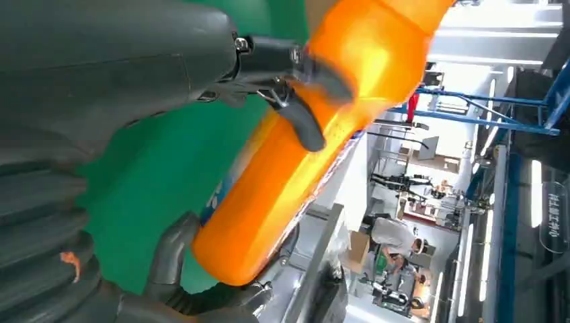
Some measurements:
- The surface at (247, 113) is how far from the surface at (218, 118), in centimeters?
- It's about 7.9 centimeters.
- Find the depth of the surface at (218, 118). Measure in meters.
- About 0.476 meters from the camera.
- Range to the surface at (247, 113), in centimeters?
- Roughly 54.2 centimeters from the viewpoint.
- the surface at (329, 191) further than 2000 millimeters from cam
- no
